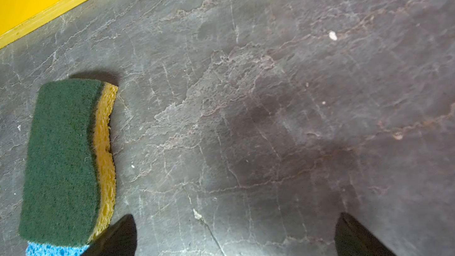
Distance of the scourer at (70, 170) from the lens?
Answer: It's about 15.1 centimeters away.
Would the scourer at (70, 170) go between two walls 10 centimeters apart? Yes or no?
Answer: Yes.
